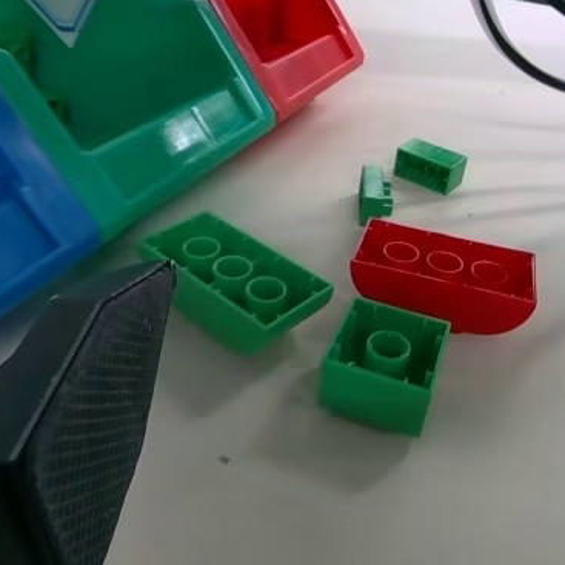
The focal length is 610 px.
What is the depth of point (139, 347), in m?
0.086
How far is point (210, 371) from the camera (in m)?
0.182
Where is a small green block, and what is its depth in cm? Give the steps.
Pixel: (425, 163)
Edge pixels: (396, 153), (462, 178)
Size in the image = √((462 − 396)² + (178 − 153)²) = 71 px
True size ≈ 3.5 cm
Distance = focal length × true size / size in the image = 610 × 3.5 / 71 = 30.1 cm
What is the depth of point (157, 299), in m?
0.093
